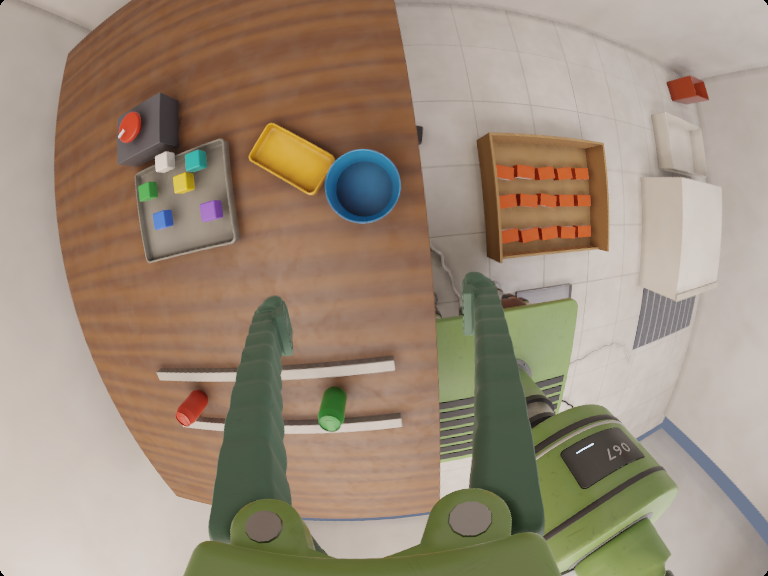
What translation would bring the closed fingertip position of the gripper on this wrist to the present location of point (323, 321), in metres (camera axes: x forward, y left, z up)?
(0.251, 0.096, -0.042)

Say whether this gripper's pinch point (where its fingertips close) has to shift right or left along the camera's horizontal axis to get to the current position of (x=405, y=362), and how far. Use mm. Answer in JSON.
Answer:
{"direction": "right", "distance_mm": 46}

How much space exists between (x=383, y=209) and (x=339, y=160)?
0.106 m

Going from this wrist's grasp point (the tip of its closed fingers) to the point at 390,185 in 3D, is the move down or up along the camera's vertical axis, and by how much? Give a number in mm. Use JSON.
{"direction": "up", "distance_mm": 171}

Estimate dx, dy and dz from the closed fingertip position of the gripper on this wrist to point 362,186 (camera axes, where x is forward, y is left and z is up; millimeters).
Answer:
(184, 25, 169)

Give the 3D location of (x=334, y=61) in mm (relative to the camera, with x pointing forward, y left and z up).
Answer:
(364, 81, 370)

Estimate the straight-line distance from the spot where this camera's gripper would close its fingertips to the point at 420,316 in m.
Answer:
0.264

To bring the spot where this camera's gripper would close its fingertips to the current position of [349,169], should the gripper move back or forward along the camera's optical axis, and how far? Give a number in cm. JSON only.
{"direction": "forward", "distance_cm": 17.6}

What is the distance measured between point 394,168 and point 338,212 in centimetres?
9.5

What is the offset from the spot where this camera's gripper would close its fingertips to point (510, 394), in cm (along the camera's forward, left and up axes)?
(-14.6, -5.1, -2.1)

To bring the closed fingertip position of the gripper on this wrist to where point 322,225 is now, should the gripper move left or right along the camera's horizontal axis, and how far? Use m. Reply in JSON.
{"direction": "left", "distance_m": 0.090}

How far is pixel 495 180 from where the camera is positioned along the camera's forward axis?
0.996 meters

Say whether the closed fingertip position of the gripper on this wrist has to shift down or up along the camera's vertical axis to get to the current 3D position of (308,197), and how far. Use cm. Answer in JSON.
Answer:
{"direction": "up", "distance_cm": 15.8}

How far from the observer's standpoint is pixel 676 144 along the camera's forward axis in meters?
1.032

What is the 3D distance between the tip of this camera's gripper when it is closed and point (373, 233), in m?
0.236

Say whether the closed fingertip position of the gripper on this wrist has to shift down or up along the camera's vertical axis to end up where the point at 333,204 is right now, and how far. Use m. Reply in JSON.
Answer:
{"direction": "up", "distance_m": 0.129}

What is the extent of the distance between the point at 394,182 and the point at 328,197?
0.100m

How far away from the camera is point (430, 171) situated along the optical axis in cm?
112.4

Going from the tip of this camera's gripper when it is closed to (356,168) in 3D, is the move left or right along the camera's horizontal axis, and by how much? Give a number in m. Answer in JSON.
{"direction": "left", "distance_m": 0.034}

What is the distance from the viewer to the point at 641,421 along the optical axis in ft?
5.470
